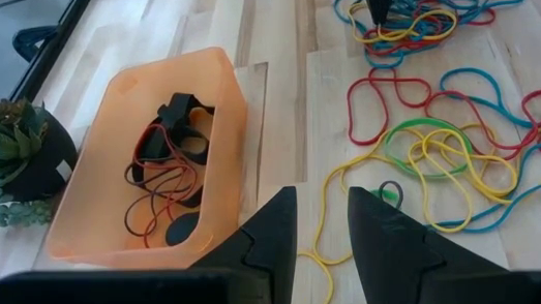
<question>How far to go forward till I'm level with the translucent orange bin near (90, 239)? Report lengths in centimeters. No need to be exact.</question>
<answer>13</answer>
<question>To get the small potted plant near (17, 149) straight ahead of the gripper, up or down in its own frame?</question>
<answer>down</answer>
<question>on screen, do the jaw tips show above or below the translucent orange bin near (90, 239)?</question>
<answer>above</answer>
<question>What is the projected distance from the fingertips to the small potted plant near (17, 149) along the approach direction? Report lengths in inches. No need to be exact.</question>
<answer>7</answer>
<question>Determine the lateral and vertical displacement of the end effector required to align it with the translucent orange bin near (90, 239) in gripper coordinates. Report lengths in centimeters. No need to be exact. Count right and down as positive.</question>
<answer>-18, 11</answer>
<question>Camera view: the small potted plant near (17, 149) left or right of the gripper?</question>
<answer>left</answer>
